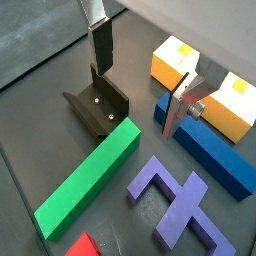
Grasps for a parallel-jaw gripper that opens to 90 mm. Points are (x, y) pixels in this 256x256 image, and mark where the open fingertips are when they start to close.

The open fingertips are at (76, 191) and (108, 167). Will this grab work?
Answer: No

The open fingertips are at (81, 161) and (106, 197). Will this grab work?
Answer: Yes

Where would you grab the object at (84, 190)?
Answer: [[84, 157], [108, 196]]

